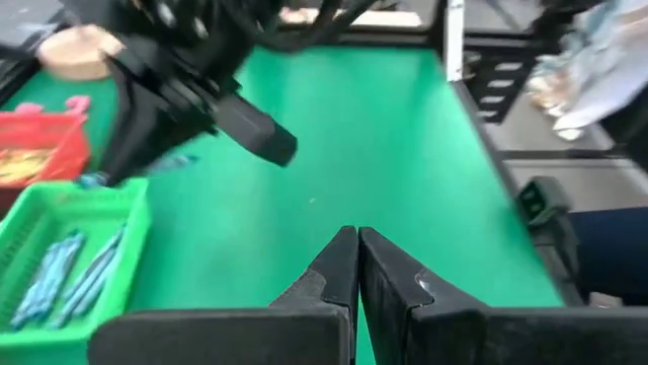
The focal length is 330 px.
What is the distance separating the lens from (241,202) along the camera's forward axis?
1.311ft

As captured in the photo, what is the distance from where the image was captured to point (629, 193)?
4.943 ft

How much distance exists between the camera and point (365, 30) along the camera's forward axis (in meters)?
0.69

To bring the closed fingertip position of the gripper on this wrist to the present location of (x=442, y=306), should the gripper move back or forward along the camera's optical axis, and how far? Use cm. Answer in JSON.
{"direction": "back", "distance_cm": 5.2}

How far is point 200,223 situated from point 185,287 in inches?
3.03

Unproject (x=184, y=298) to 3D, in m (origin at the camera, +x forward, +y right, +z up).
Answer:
(0.319, -0.139, -0.110)

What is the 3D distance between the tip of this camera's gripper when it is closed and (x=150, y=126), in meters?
0.17

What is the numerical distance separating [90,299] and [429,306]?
0.36 meters

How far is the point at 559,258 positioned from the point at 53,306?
525mm

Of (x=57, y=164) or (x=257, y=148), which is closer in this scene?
(x=257, y=148)

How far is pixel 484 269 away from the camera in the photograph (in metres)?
0.35

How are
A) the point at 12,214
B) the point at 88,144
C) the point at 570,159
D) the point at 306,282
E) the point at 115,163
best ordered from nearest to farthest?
the point at 306,282, the point at 115,163, the point at 12,214, the point at 88,144, the point at 570,159

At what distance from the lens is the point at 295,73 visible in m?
0.60

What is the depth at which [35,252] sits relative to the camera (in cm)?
32.0

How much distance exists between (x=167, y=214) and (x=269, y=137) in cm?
23.4

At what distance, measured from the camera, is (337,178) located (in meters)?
0.43

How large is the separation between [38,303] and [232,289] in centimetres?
17.3

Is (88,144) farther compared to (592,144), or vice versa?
(592,144)

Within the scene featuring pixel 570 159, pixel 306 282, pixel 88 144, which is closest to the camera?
pixel 306 282

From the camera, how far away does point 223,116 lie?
0.22 meters

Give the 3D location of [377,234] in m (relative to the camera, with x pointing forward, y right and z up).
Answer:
(0.100, 0.015, -0.015)

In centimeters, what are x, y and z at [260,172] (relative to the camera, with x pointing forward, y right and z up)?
(43.4, -8.7, 1.7)

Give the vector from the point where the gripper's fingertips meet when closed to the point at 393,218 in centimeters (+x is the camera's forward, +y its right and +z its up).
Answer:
(28.7, 7.0, -2.1)

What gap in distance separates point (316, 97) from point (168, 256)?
34.0 cm

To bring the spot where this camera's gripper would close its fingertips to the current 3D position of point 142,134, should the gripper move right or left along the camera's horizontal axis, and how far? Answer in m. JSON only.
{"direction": "left", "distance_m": 0.128}

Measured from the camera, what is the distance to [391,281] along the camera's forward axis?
0.226 feet

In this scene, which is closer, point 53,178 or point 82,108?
point 53,178
